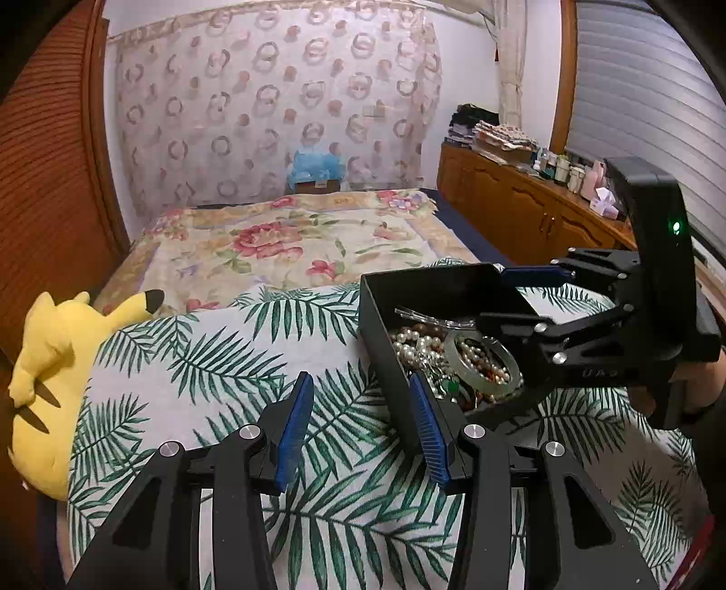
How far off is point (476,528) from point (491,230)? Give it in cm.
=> 184 centimeters
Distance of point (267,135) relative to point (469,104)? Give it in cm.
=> 145 centimeters
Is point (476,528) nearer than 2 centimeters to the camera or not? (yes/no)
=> No
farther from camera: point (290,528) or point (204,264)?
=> Point (204,264)
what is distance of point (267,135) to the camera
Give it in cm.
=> 152 centimeters
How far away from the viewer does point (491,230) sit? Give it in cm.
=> 160 centimeters
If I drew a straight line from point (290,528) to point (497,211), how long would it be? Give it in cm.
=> 179 centimeters
